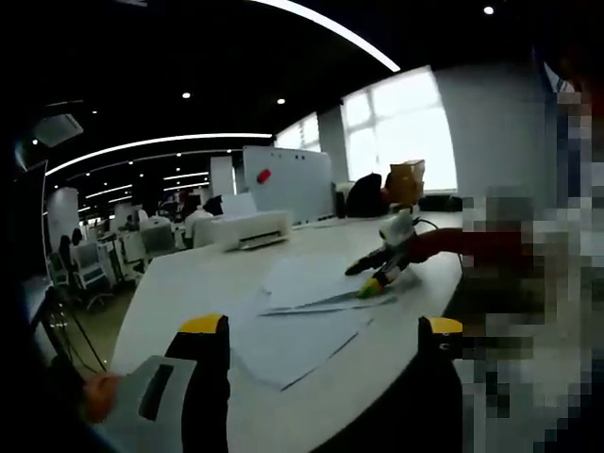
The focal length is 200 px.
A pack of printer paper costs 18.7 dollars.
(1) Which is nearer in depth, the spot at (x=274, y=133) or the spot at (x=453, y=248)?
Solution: the spot at (x=453, y=248)
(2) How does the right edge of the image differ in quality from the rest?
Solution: Much of the right edge is blocky and pixelated, while the rest is not.
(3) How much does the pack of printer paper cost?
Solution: 18.7 dollars
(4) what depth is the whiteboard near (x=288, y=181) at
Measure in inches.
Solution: ~60 inches
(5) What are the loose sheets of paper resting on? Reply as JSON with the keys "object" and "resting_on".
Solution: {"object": "sheets of paper", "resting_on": "white table"}
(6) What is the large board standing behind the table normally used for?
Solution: Writing and drawing with markers
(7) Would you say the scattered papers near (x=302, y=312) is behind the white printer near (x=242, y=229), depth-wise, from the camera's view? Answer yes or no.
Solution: no
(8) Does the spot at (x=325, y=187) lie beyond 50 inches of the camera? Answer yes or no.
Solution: yes
